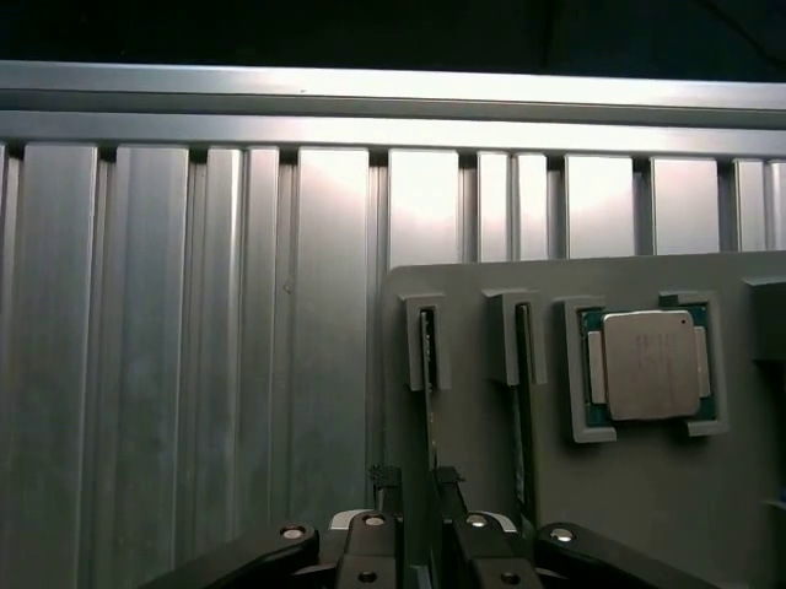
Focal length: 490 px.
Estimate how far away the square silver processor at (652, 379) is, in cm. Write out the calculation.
Actual size ≈ 4.3 cm
Endpoints: (648, 311), (655, 418)
Size in the image = √((655 - 648)² + (418 - 311)²) = 107 px
Depth = focal length · actual size / size in the image = 490 · 4.3 / 107 = 19.7 cm
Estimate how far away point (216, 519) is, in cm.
19.9
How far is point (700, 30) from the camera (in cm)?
117.5
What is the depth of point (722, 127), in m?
0.224
